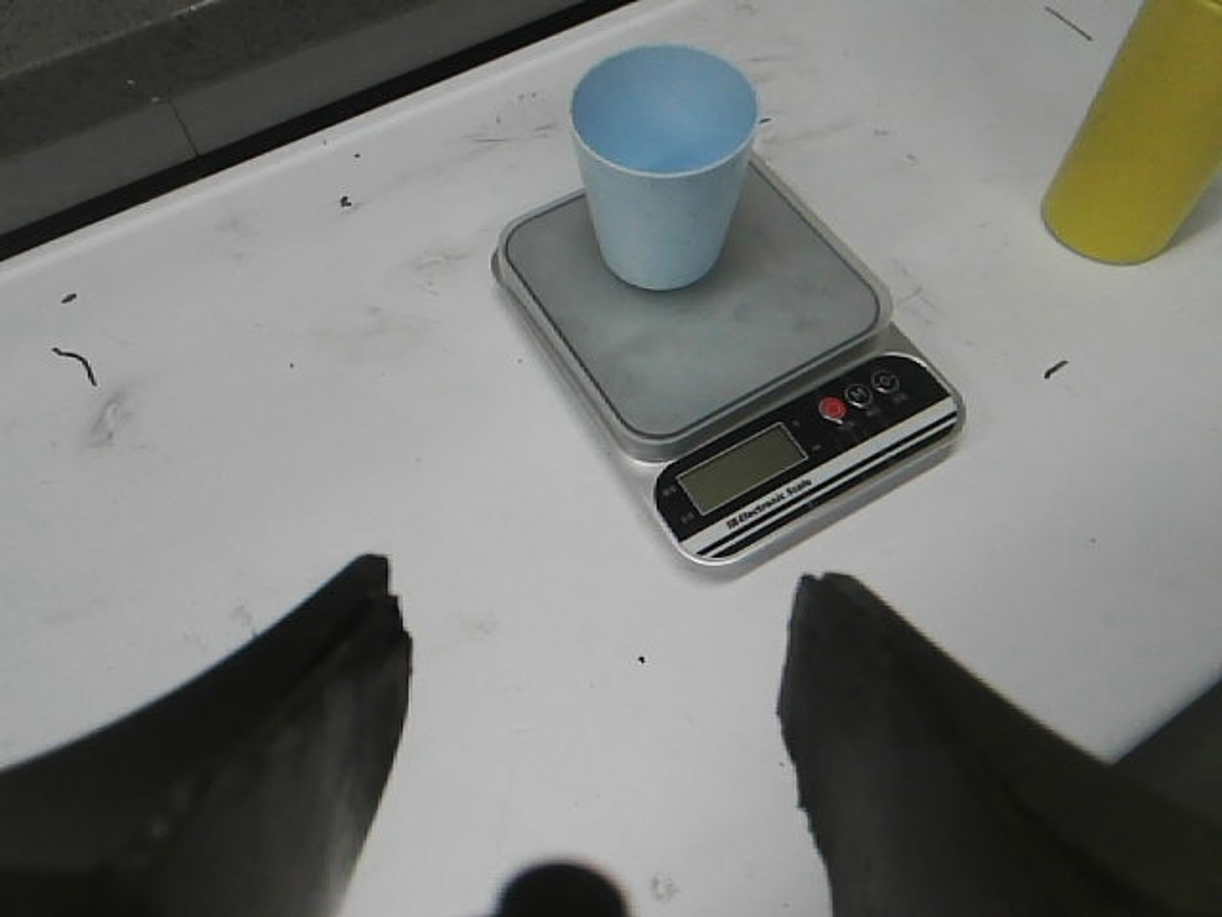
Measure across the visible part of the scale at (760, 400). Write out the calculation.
Physical span ≈ 14.5 cm
Endpoints: (597, 424), (855, 256)
Span in pixels = √((855 − 597)² + (424 − 256)²) = 308 px
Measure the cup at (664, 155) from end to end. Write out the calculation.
Physical span ≈ 10.0 cm
Endpoints: (664, 46), (664, 289)
Span in pixels = 289 − 46 = 243 px
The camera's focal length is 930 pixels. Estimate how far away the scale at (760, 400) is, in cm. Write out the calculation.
Depth = focal length × physical span / span in pixels = 930 × 14.5 / 308 = 43.8 cm
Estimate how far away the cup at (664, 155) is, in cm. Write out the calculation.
Depth = focal length × physical span / span in pixels = 930 × 10.0 / 243 = 38.3 cm
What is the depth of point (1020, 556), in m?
0.393
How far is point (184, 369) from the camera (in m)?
0.457
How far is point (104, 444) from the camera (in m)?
0.436
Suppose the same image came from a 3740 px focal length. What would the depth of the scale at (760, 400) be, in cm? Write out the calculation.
Depth = focal length × physical span / span in pixels = 3740 × 14.5 / 308 = 176.1 cm
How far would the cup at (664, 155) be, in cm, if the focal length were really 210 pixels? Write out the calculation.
Depth = focal length × physical span / span in pixels = 210 × 10.0 / 243 = 8.6 cm
